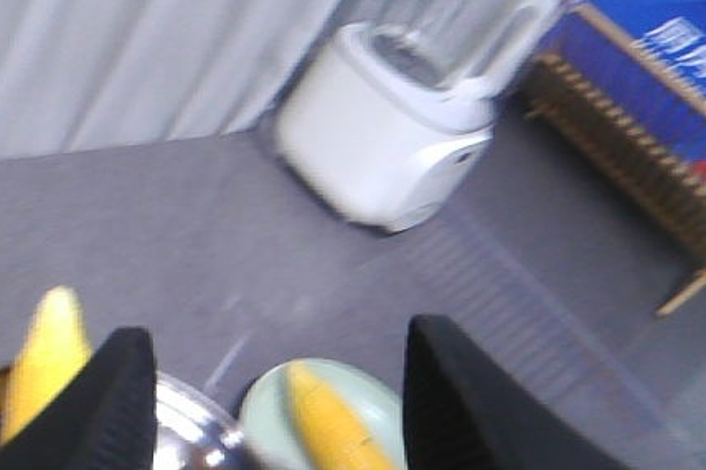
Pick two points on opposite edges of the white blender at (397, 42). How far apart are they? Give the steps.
Physical size: about 20.0 cm
Edge pixels: (346, 11), (493, 101)
Apparent size = sqrt((493 - 346)^2 + (101 - 11)^2) = 172 px
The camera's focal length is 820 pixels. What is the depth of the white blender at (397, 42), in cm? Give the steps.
Depth = focal length * physical size / apparent size = 820 * 20.0 / 172 = 95.3 cm
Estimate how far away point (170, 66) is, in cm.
86.0
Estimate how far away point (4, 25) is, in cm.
64.9
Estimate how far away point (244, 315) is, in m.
0.777
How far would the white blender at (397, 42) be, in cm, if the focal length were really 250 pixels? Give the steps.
Depth = focal length * physical size / apparent size = 250 * 20.0 / 172 = 29.1 cm
